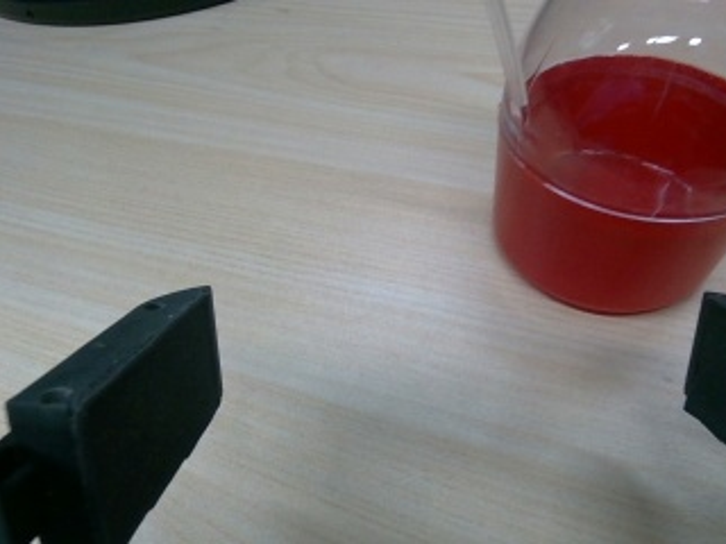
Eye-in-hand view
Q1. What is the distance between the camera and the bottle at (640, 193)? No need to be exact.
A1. 96 millimeters

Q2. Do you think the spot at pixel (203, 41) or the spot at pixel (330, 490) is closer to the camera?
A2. the spot at pixel (330, 490)

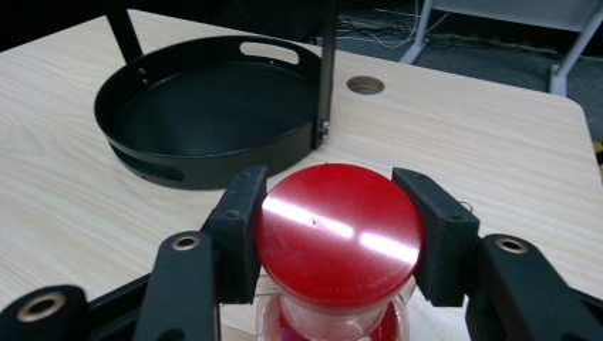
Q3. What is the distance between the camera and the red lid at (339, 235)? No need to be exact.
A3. 77 millimeters

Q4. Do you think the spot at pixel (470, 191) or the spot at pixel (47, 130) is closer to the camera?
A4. the spot at pixel (470, 191)

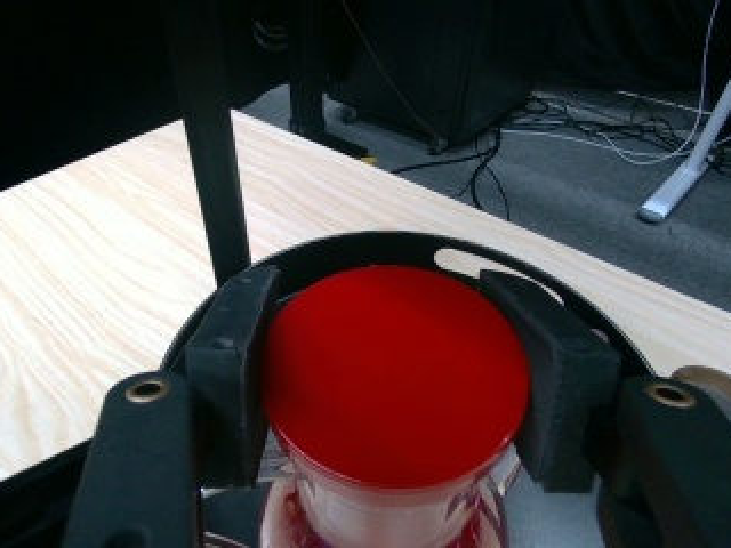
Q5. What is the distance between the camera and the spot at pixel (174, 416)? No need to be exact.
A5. 61 millimeters

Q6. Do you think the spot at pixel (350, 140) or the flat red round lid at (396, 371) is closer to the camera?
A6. the flat red round lid at (396, 371)

